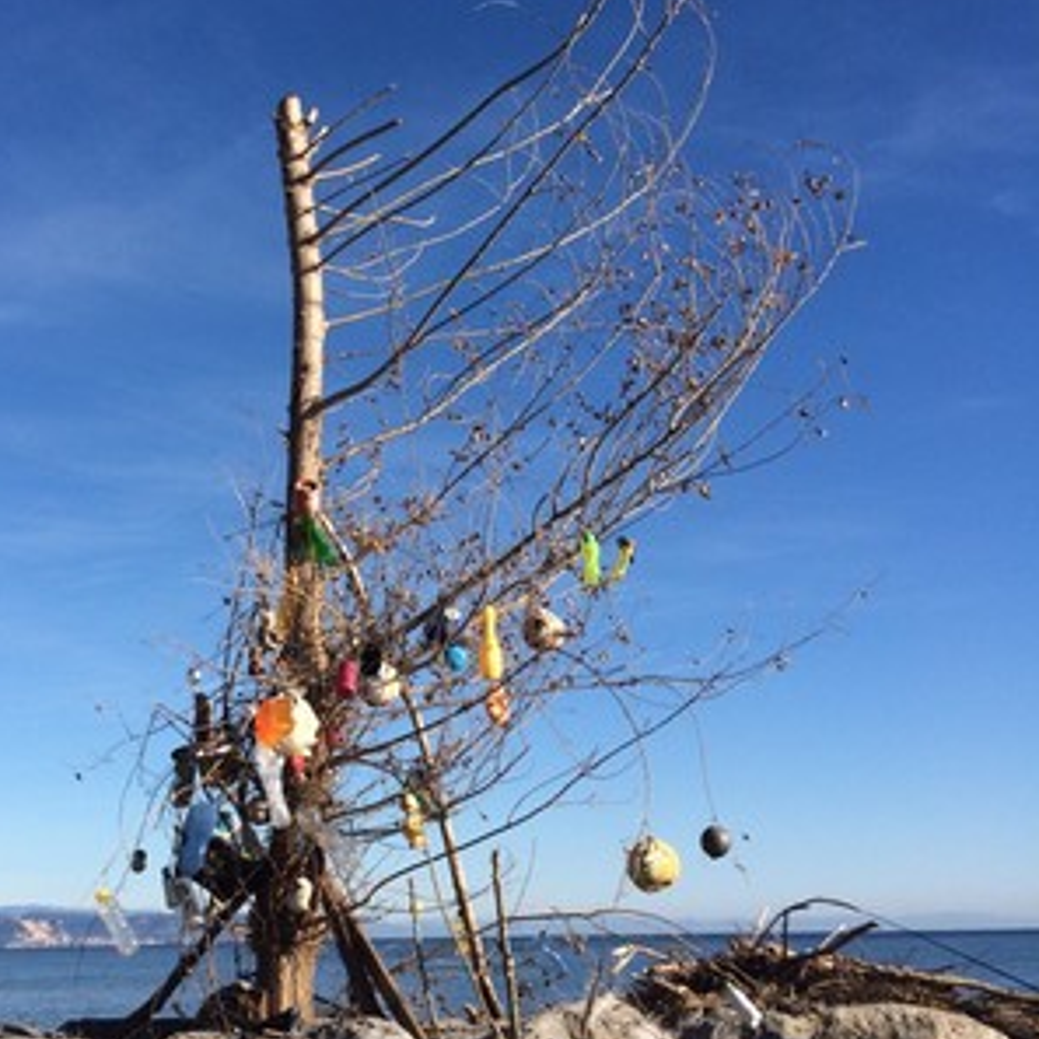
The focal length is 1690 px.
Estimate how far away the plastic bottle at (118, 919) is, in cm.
694.9
